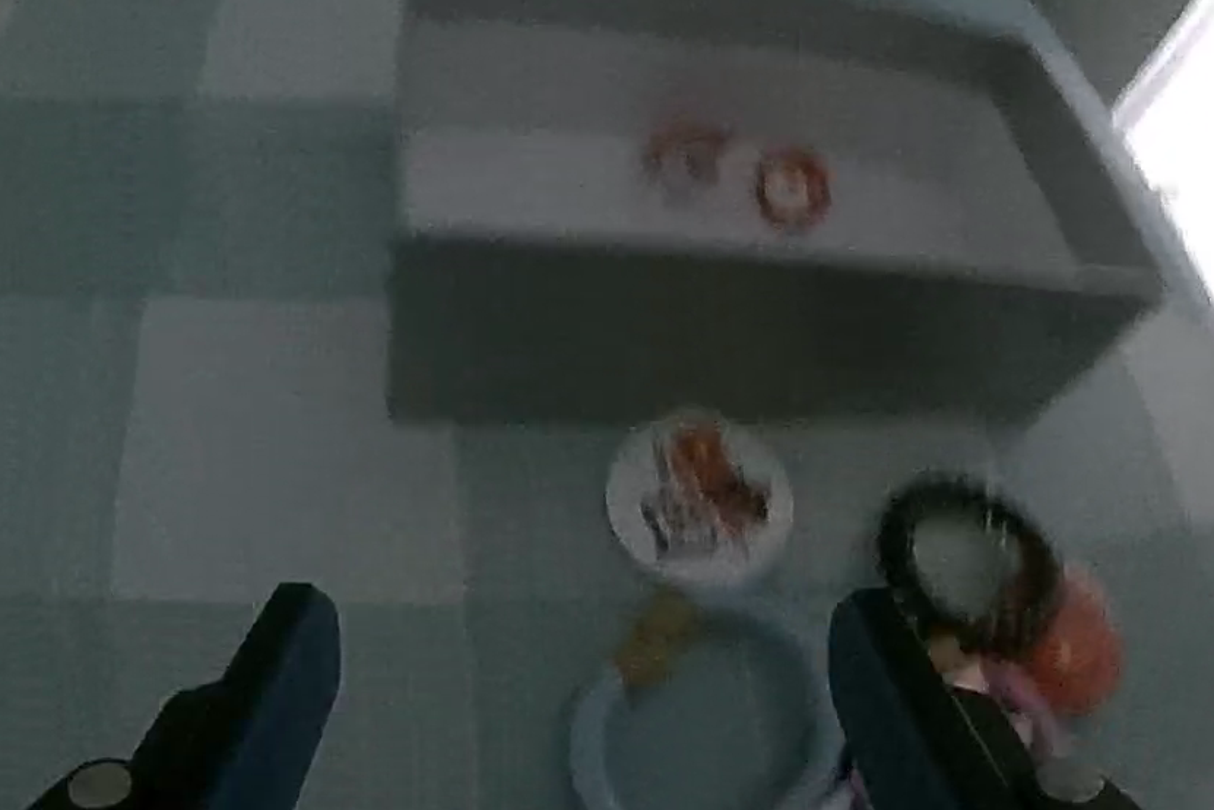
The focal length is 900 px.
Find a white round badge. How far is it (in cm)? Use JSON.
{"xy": [697, 497], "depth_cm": 19.8}
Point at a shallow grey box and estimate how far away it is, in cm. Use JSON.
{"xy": [973, 266], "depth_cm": 17.1}
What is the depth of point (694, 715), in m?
0.175
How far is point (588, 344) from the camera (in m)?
0.177
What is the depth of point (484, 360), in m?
0.177
